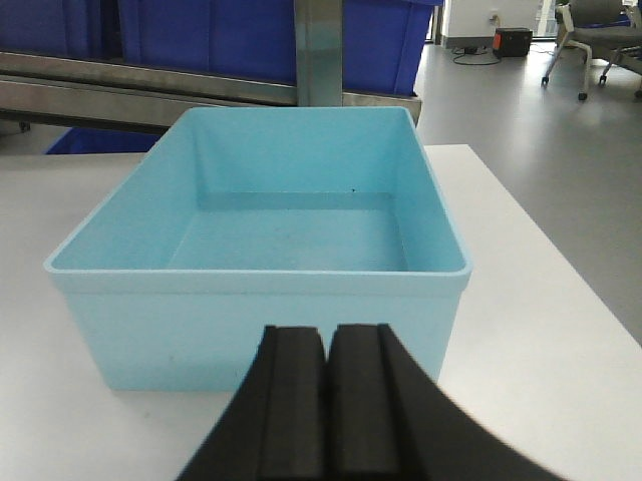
Give me the depth of point (x=189, y=170).
51.9 centimeters

Estimate how far from the lens point (x=365, y=148) is.
54.0 centimeters

Distance to point (x=309, y=268) exceeds distance to point (x=322, y=274) by how much?
17.8 centimeters

Could you check if point (x=636, y=253) is closer to the camera than 84 centimeters? Answer yes or no.
no

